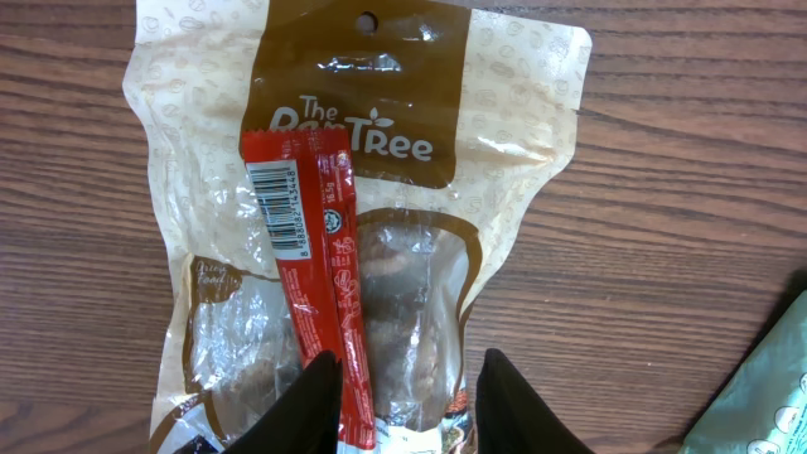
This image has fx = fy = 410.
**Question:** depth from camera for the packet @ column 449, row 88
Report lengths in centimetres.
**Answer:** About 14.1 centimetres.

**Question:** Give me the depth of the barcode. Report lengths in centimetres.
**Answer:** About 12.8 centimetres.

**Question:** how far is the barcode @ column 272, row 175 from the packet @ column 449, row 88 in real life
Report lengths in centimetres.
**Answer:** About 6.6 centimetres.

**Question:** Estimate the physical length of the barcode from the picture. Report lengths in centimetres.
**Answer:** About 3.2 centimetres.

